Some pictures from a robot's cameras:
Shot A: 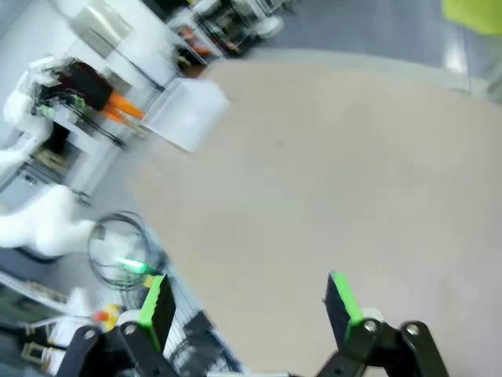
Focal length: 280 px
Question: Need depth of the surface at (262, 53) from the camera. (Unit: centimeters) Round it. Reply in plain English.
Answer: It's roughly 268 cm from the lens.

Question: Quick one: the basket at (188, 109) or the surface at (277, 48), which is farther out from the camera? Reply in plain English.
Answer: Looks like the surface at (277, 48).

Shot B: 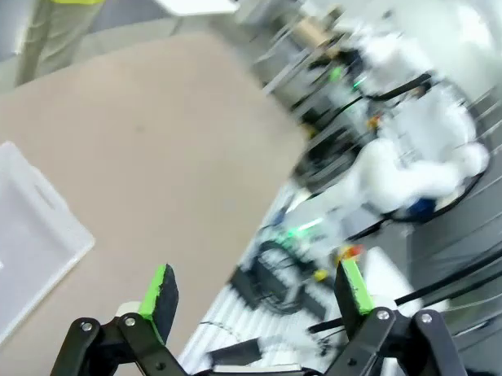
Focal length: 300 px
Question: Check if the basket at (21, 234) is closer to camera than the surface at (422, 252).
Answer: Yes

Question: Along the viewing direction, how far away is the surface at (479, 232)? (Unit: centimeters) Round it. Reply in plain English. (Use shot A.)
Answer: About 29 cm from the camera.

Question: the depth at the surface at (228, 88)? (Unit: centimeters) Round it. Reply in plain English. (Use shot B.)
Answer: I'd say 91 cm.

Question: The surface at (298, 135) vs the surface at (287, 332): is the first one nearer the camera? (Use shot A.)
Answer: No

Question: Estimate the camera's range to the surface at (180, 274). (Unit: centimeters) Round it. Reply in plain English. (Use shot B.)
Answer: Looks like 51 cm.

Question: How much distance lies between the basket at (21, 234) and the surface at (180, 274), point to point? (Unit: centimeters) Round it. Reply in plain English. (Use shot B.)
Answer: Around 29 cm, point to point.

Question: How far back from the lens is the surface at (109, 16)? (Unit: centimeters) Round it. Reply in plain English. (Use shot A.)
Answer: I'd say 303 cm.

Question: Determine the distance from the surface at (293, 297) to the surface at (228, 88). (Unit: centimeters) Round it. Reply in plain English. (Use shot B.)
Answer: It's about 69 cm.

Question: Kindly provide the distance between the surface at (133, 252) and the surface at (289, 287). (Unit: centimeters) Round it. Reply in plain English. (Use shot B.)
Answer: Somewhere around 55 cm.

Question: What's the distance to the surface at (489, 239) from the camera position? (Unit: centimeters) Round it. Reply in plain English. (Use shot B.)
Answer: It's 233 cm away.

